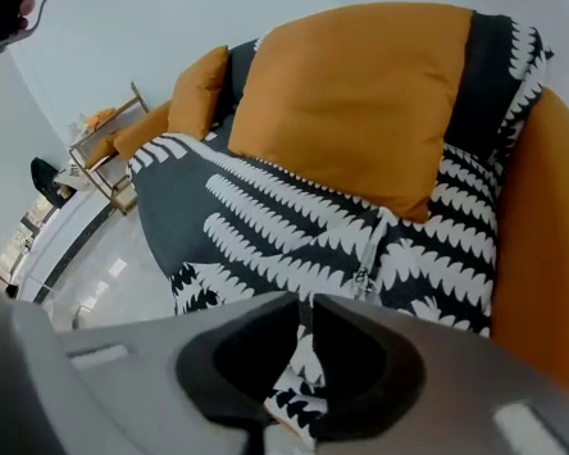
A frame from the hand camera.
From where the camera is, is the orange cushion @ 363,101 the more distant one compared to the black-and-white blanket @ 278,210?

No

